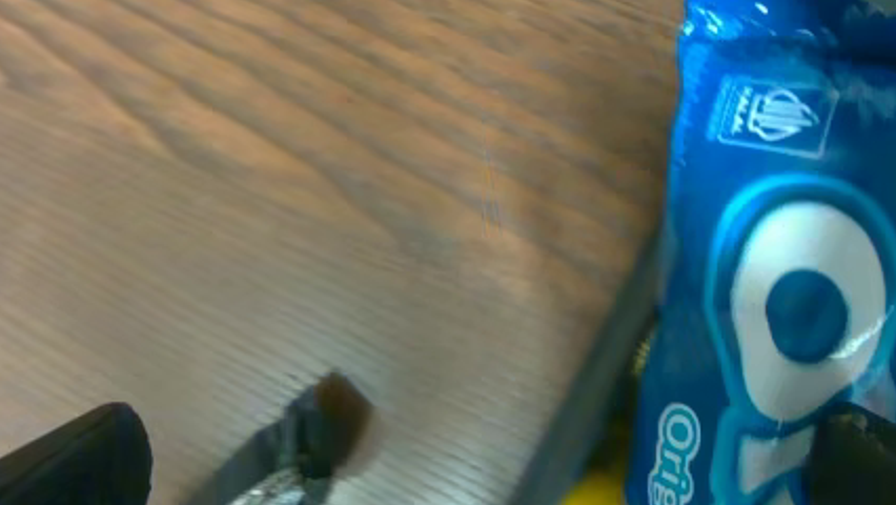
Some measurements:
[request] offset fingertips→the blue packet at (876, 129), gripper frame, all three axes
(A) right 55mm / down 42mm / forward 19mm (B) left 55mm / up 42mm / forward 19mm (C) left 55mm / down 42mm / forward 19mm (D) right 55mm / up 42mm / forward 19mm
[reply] D
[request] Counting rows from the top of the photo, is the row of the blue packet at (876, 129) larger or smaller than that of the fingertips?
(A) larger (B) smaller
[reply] B
